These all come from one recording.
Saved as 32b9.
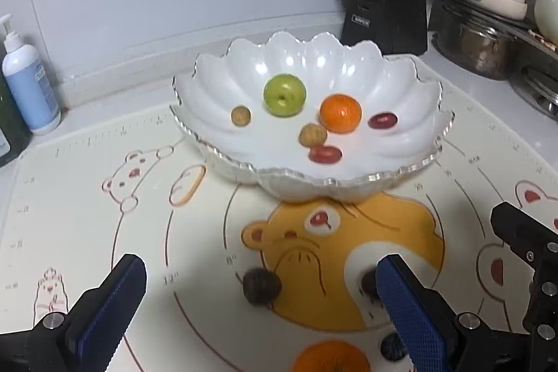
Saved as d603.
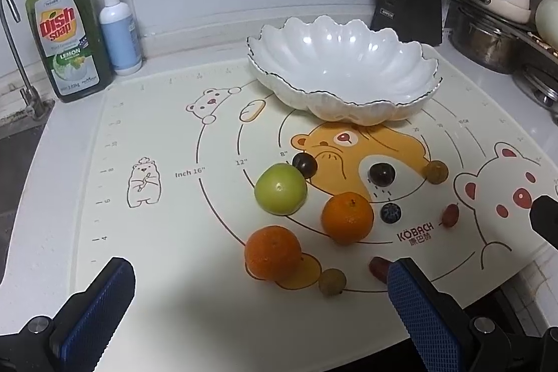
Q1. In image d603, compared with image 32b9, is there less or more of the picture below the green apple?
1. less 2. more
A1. 1

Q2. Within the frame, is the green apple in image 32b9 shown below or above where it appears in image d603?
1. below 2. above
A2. 2

